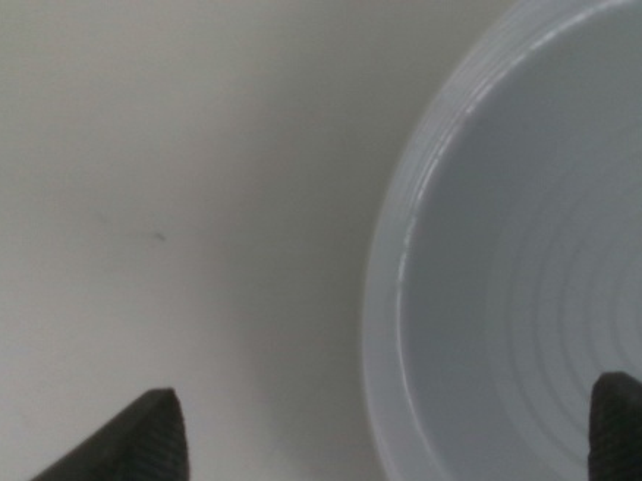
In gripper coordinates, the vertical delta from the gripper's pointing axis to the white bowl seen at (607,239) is 1.6 centimeters up.
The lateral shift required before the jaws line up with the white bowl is 5.8 centimeters to the right.
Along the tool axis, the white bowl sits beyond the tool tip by 6.4 centimeters.
